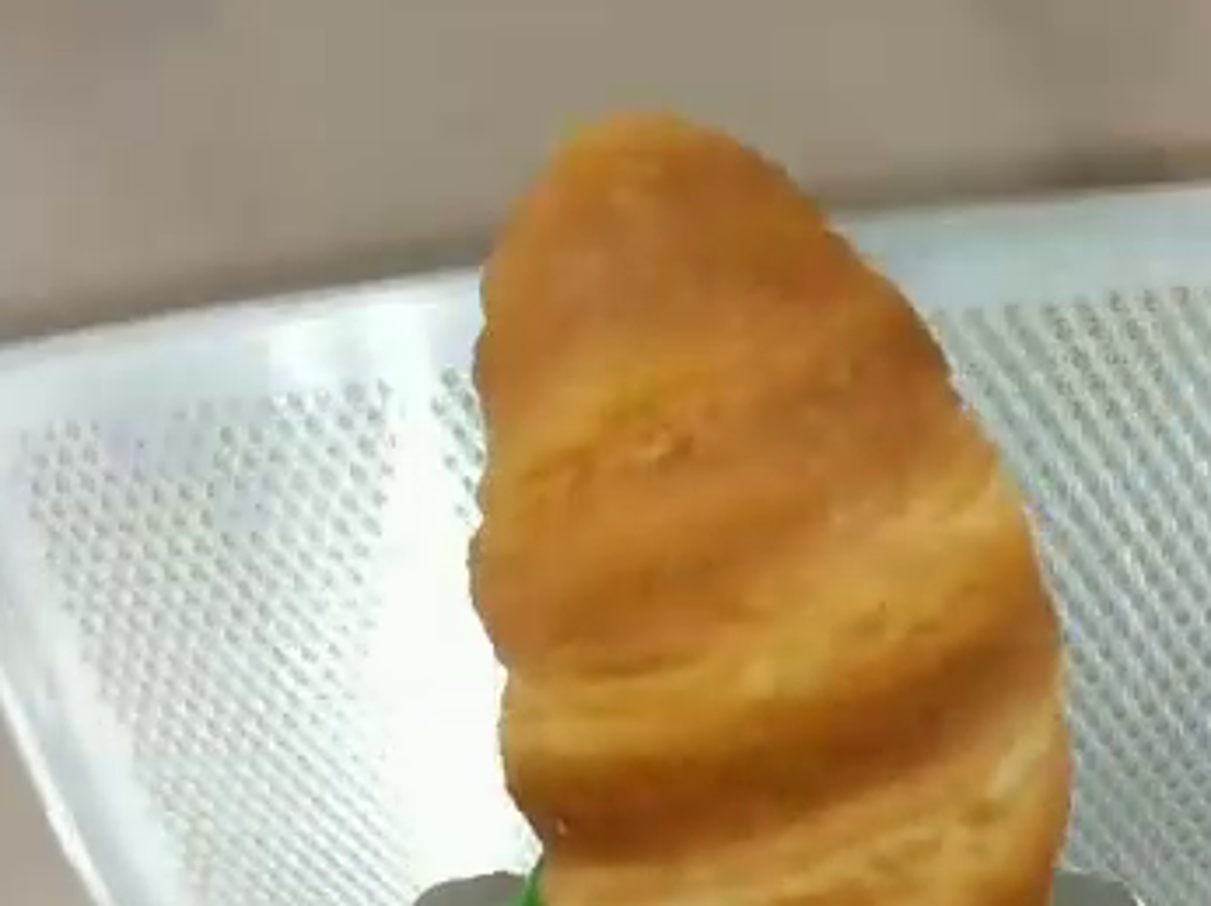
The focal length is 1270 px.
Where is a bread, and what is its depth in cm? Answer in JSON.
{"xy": [768, 613], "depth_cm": 9.3}
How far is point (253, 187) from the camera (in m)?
0.27
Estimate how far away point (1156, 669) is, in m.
0.33
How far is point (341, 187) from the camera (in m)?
0.27
